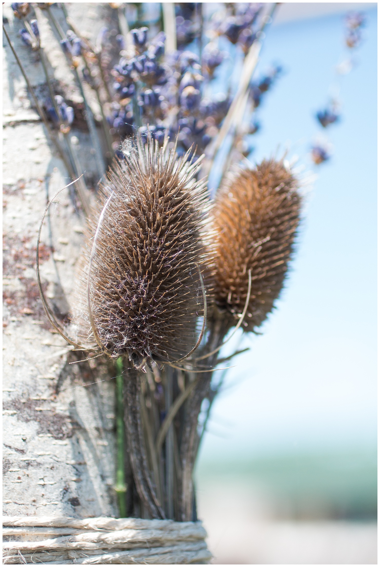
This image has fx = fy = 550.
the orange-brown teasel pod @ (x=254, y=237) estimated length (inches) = 2.1
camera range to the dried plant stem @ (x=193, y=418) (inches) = 6.8
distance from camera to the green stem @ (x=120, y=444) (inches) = 6.5
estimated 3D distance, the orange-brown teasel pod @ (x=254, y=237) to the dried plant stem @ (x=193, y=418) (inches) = 2.3
